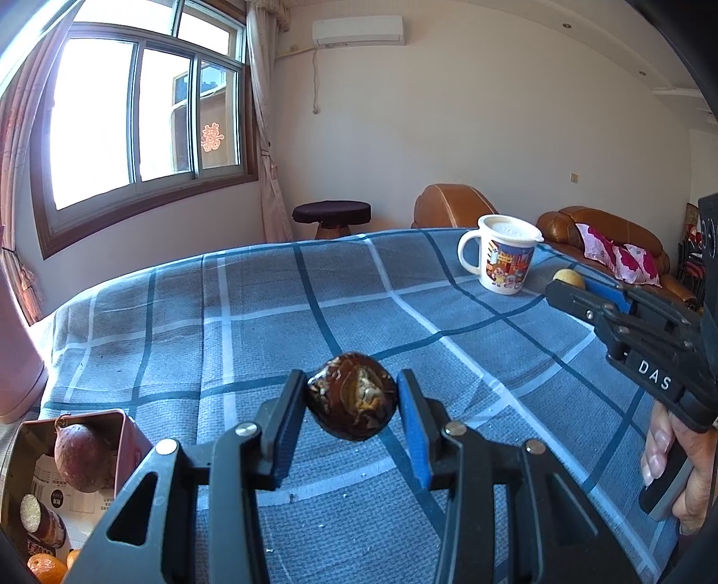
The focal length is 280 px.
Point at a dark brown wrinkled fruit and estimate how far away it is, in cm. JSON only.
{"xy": [352, 398], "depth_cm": 10.4}
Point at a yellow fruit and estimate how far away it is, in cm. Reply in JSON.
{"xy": [569, 277], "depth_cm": 13.8}
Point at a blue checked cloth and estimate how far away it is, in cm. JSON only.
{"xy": [251, 315], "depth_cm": 30.3}
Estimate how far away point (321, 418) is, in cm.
10.6
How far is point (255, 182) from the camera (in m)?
2.021
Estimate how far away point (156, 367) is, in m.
0.228
